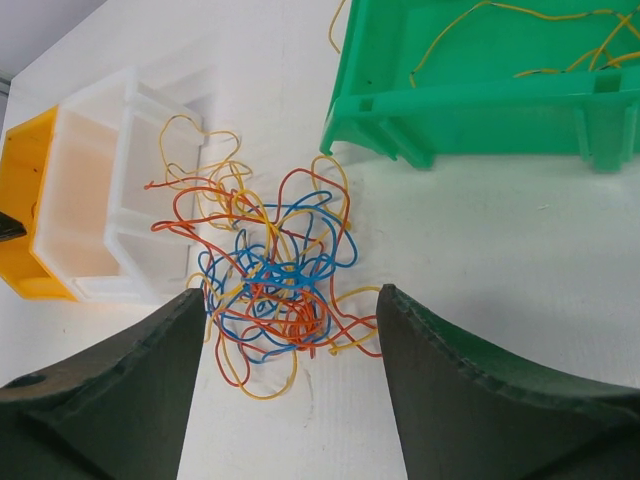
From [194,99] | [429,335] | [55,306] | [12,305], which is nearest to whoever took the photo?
[429,335]

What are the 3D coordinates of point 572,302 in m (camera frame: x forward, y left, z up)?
(0.207, -0.118, -0.029)

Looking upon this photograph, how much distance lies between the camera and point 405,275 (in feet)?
0.836

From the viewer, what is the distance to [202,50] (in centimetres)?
41.5

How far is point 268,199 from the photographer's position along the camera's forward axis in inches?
12.80

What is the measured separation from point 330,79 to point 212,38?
0.163m

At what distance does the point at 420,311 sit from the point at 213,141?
307mm

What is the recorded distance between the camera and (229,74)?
1.259 ft

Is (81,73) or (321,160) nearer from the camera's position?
(321,160)

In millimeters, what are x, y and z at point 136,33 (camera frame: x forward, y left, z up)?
(498, 218, 245)

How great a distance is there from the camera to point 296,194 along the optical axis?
31.2 cm

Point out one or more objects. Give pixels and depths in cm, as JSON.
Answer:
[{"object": "green bin", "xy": [510, 101], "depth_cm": 16.5}, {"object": "white bin", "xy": [94, 199], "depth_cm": 43.9}]

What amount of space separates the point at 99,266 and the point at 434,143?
33.4cm

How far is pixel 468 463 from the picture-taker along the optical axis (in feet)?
0.245

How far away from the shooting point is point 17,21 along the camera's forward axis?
60.8 centimetres

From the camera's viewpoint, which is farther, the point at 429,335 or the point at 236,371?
the point at 236,371

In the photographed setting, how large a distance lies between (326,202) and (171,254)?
0.148 metres

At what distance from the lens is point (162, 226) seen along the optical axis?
34.7 centimetres
